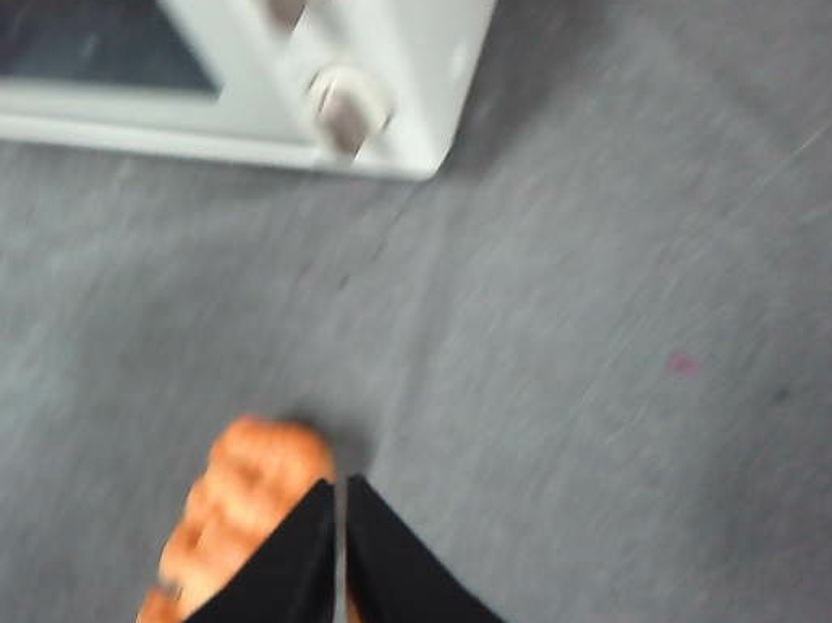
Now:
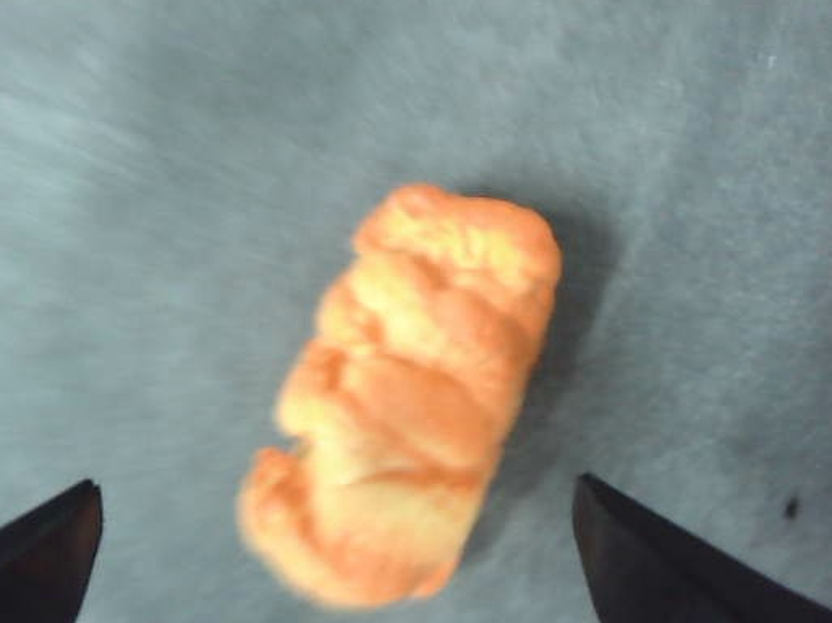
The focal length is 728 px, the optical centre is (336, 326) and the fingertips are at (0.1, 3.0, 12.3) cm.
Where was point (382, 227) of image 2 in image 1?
[226, 443]
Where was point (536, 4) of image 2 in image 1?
[322, 304]
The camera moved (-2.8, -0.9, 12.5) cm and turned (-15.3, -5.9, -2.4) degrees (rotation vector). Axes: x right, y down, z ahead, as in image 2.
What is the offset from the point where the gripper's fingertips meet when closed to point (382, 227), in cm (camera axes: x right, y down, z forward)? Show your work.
Match in image 1: (226, 443)
Lens distortion: small
With the camera's turn undone = (226, 443) rotated by (15.3, 5.9, 2.4) degrees = (302, 244)
Parallax in x = 302 - 382 = -80 px
Pixels from centre = 302 - 336 = -34 px
Depth = (focal length · move right - pixels from centre · move ahead) / parallax = (728 · (-2.8) - (-34) · 12.5) / (-80) = (-2038.4 - (-425)) / (-80) = -1613.4 / (-80) = 20.2 cm
Right of the camera = (x - centre x) · depth / focal length = (382 - 336) · 20.2 / 728 = 1.3 cm
Down from the camera = (y - centre y) · depth / focal length = (227 - 326) · 20.2 / 728 = -2.7 cm
From the fingertips = (right, down, depth) - fingertips = (1.3, -2.7, 20.2) - (0.1, 3.0, 12.3) = (1.2, -5.7, 7.9) cm
Between the fingers? no
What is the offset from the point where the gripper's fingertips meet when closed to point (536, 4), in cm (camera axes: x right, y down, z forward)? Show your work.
Match in image 1: (322, 304)
Lens distortion: small
With the camera's turn undone = (322, 304) rotated by (15.3, 5.9, 2.4) degrees = (404, 103)
Parallax in x = 404 - 536 = -132 px
Pixels from centre = 404 - 336 = 68 px
Depth = (focal length · move right - pixels from centre · move ahead) / parallax = (728 · (-2.8) - 68 · 12.5) / (-132) = (-2038.4 - 850) / (-132) = -2888.4 / (-132) = 21.9 cm
Right of the camera = (x - centre x) · depth / focal length = (536 - 336) · 21.9 / 728 = 6.0 cm
Down from the camera = (y - centre y) · depth / focal length = (4 - 326) · 21.9 / 728 = -9.7 cm
From the fingertips = (right, down, depth) - fingertips = (6.0, -9.7, 21.9) - (0.1, 3.0, 12.3) = (5.9, -12.7, 9.6) cm
Between the fingers? no
